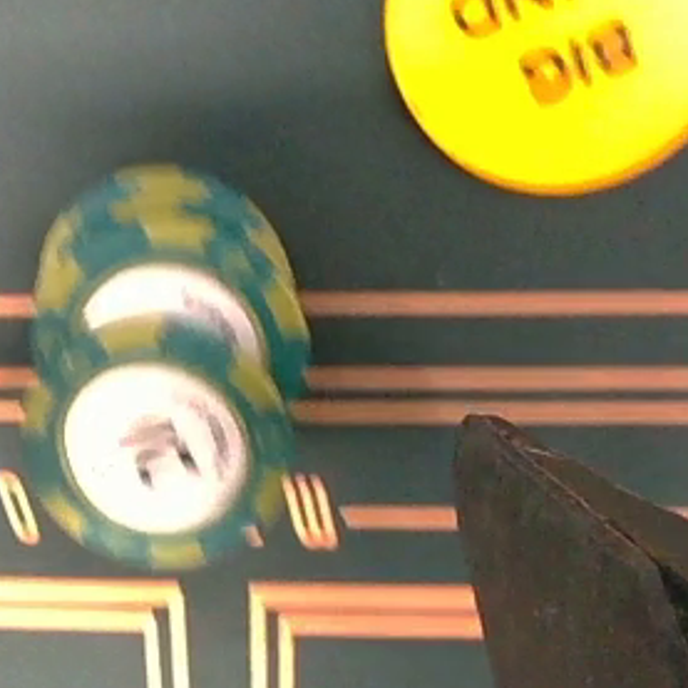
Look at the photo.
From which side should air be blown at the green chip located at (157, 433) to move it toward the photo's middle, left or right? left
If we cropped this photo down to only its right half, would the green chip located at (157, 433) still be in it? no
